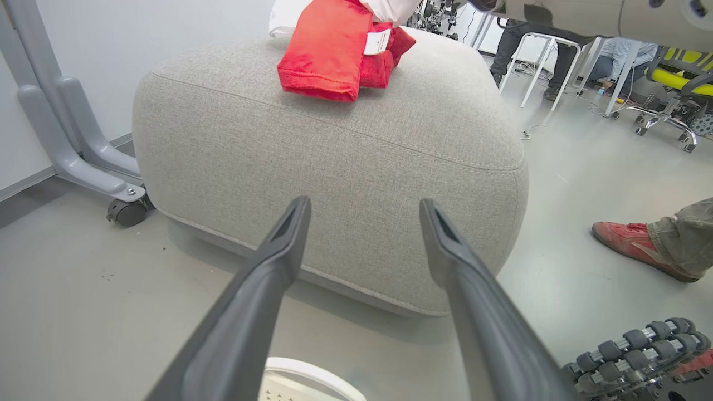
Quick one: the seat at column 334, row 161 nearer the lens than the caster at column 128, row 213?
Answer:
Yes.
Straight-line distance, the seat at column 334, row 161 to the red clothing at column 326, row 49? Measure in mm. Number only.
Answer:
123
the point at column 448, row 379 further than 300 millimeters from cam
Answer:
Yes.
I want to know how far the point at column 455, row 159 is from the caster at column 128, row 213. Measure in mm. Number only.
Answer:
613
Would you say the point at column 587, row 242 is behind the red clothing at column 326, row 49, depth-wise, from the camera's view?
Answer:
Yes.
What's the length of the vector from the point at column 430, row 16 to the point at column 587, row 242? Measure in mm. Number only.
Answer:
2706
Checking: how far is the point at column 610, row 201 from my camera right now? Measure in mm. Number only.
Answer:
973
